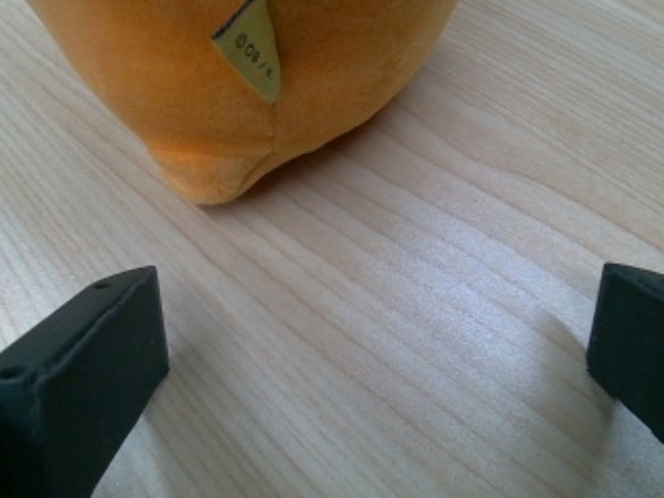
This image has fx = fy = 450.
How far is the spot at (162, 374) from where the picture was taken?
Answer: 8.9 cm
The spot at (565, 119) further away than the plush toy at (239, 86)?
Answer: yes
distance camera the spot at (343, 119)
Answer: 9.7 cm
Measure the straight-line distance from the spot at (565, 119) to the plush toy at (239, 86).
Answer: 9.7 cm
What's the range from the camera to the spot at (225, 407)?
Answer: 9.2 cm
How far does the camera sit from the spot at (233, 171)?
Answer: 9.8 cm
